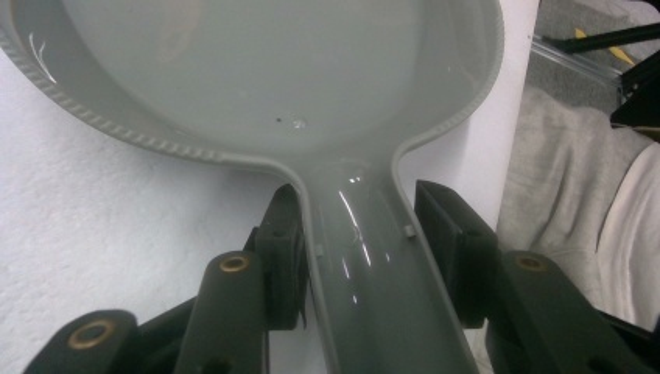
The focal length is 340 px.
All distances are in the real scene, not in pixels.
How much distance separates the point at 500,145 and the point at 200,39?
143mm

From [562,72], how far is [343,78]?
1.079m

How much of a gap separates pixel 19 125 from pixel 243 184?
0.256 feet

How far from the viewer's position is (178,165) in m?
0.121

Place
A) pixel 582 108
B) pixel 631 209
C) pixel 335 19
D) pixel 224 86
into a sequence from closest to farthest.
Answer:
pixel 224 86
pixel 335 19
pixel 631 209
pixel 582 108

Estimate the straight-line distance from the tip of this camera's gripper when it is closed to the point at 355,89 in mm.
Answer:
72

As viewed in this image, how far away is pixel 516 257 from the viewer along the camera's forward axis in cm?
7.0

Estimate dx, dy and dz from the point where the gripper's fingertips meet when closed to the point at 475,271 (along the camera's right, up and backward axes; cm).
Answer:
(2.2, -1.1, 4.0)

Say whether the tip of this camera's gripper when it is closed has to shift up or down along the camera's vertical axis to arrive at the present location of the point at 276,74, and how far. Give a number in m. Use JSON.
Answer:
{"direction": "up", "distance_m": 0.059}

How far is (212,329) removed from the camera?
54mm

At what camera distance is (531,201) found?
12.08 inches

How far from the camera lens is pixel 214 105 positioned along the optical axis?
137mm

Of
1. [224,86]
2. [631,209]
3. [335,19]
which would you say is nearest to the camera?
[224,86]

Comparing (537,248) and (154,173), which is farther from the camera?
(537,248)

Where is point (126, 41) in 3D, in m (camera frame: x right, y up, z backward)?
(-0.082, 0.058, -0.134)

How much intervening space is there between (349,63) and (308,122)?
0.042 meters

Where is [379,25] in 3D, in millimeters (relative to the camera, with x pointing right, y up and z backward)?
(25, 83, -172)

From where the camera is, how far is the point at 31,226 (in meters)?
0.104

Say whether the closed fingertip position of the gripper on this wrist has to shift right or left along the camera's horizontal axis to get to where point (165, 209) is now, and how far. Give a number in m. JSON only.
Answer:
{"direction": "left", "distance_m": 0.065}

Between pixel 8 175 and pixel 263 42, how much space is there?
0.109m

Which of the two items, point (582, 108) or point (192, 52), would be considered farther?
point (582, 108)

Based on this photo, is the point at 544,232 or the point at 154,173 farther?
the point at 544,232

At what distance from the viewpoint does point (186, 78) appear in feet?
0.449

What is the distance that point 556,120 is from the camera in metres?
0.307

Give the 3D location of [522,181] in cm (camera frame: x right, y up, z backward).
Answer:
(17.8, 0.5, -31.2)

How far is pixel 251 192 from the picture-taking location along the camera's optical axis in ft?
0.392

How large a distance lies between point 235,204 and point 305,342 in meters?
0.054
